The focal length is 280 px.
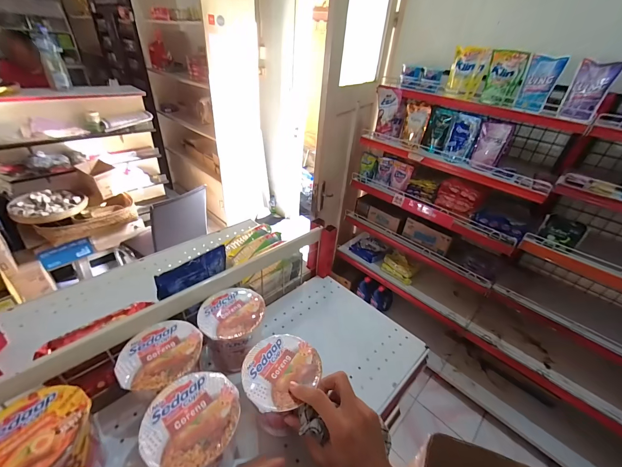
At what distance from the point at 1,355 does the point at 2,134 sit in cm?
188.9

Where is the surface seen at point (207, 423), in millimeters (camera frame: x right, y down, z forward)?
(-121, 222, 329)

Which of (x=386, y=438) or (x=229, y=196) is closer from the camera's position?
(x=386, y=438)

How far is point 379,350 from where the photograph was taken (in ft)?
1.78

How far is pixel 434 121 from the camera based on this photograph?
4.208ft

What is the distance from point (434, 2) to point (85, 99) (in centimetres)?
211.5

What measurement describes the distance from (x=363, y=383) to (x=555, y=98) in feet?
4.41

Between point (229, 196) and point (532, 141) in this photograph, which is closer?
point (532, 141)

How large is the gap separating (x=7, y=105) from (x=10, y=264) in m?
0.95

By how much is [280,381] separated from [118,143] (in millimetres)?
2322

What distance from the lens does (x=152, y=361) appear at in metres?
0.39

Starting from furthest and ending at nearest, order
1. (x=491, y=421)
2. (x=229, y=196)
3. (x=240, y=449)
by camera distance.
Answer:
(x=229, y=196), (x=491, y=421), (x=240, y=449)

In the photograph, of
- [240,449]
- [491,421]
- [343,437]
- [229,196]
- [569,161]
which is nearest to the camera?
[343,437]

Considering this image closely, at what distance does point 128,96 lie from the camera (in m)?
1.93

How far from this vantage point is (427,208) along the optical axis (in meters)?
1.39

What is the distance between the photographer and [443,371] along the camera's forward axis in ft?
5.04

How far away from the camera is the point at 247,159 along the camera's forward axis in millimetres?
2534

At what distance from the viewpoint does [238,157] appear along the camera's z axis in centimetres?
242.7

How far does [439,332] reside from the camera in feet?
5.70

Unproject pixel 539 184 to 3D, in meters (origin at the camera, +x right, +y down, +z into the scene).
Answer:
(0.863, -0.186, 1.063)

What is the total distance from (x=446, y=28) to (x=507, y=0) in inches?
10.34

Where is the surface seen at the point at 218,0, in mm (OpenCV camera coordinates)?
(-561, -1409, 1698)

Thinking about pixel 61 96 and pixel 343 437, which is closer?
pixel 343 437
